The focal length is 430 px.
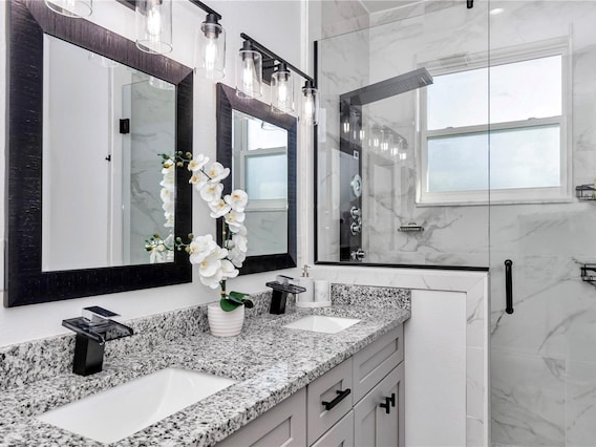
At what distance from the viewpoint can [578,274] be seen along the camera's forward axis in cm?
216

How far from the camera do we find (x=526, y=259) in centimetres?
227

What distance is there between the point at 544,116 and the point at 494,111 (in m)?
0.24

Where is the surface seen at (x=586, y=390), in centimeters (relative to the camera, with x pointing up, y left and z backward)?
(-83, -143, -216)

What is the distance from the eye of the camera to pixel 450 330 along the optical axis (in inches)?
75.8

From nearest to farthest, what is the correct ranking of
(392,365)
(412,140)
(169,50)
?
(169,50), (392,365), (412,140)

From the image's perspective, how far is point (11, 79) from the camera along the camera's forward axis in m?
1.01

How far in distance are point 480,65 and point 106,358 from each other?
2128 mm

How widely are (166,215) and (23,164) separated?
48cm

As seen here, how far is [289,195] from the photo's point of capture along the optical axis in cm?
219

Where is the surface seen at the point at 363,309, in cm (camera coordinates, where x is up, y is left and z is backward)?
(-41, -31, -207)

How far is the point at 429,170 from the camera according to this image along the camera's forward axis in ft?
7.08

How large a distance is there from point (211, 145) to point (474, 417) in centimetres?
159

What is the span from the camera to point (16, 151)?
1019 millimetres

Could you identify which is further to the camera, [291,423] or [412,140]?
[412,140]

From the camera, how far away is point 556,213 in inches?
86.8

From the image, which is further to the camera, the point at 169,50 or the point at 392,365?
the point at 392,365

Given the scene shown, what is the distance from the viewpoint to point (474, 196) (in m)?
2.10

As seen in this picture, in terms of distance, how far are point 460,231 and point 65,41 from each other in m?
1.75

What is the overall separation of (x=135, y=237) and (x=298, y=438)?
76cm

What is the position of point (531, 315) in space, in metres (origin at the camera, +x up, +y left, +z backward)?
(-0.49, -1.24, -2.30)

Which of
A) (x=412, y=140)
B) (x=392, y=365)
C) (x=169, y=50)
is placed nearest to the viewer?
(x=169, y=50)

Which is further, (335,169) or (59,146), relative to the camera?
(335,169)
